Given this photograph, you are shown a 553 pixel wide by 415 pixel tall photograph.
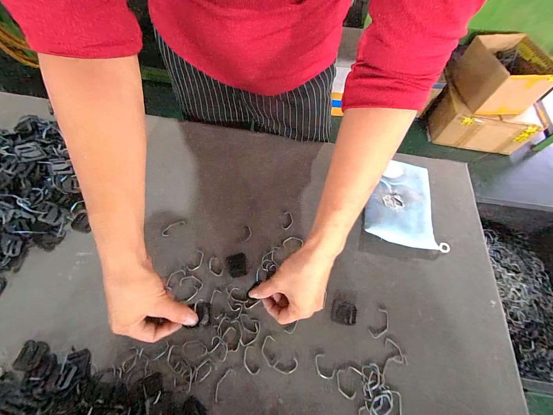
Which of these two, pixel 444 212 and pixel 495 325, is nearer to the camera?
pixel 495 325

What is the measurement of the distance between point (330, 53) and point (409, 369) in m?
0.48

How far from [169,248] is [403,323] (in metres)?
0.37

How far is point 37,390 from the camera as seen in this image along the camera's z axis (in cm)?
28.9

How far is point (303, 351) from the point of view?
334 mm

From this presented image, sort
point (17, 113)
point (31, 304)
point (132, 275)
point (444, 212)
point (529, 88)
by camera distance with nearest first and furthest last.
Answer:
point (132, 275) < point (31, 304) < point (444, 212) < point (17, 113) < point (529, 88)

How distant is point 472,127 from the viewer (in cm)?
123.3

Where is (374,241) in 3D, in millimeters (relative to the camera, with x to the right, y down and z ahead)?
(160, 56, 403)

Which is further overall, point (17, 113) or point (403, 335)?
point (17, 113)

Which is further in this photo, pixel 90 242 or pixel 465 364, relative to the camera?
pixel 90 242

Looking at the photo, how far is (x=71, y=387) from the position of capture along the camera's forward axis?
29.1 cm

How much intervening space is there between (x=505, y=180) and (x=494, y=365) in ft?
4.71

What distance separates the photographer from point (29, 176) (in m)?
0.38

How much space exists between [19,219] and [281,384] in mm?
449

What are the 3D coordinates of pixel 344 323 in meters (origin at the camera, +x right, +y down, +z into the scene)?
(0.097, 0.165, 0.352)

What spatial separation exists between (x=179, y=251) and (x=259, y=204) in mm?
153

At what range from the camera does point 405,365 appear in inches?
13.01

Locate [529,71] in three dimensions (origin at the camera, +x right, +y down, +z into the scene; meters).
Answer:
(1.115, -0.599, 1.083)

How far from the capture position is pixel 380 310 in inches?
14.31

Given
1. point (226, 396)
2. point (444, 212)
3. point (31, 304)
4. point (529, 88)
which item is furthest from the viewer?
point (529, 88)

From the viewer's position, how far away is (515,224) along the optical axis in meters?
0.63

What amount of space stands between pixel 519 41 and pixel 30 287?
1.92 metres

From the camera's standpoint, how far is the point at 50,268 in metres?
0.37
